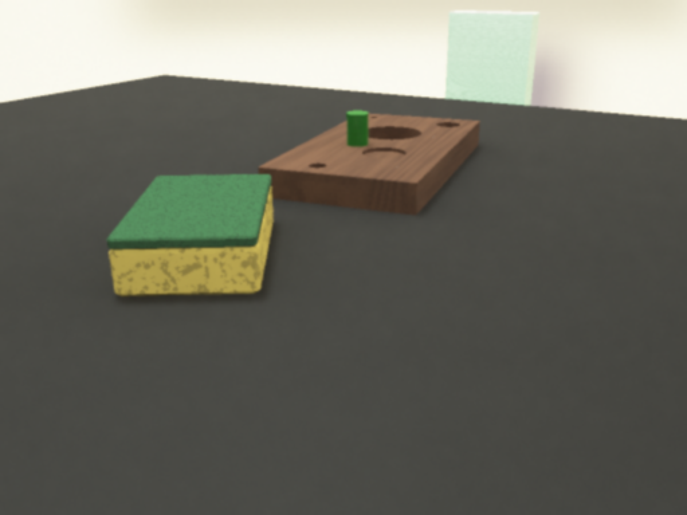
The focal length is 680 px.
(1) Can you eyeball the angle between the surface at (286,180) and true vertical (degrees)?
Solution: 0
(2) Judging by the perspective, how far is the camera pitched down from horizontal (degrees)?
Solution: 23
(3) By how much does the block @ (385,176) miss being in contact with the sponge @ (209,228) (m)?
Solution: 0.043
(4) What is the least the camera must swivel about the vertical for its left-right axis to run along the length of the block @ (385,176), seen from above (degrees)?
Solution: 69
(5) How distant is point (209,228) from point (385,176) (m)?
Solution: 0.158
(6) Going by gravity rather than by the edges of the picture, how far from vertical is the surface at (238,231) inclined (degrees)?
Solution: 88
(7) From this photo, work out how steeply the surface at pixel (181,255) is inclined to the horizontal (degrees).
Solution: 84
